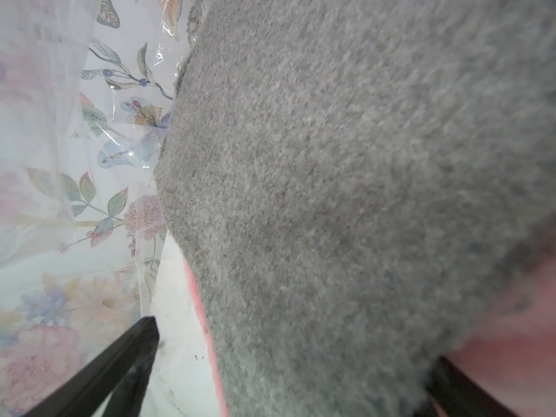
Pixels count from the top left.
Q: So how far away from us is pixel 203,146 in this picture (cm)?
A: From the look of it, pixel 203,146 is 17.4 cm from the camera.
Q: Who is nearer to the camera, pixel 12,281 or pixel 296,273?
A: Between pixel 12,281 and pixel 296,273, the lens is nearest to pixel 296,273.
Q: Is it the case that pixel 57,181 is closer to the camera than pixel 525,43? (yes/no)
A: no
Q: Estimate depth: pixel 96,350. Give it in cm.
A: Pixel 96,350 has a depth from the camera of 47.3 cm.
Q: What depth does the camera see pixel 507,59 at (cm)?
A: The distance between the lens and pixel 507,59 is 6.5 cm.
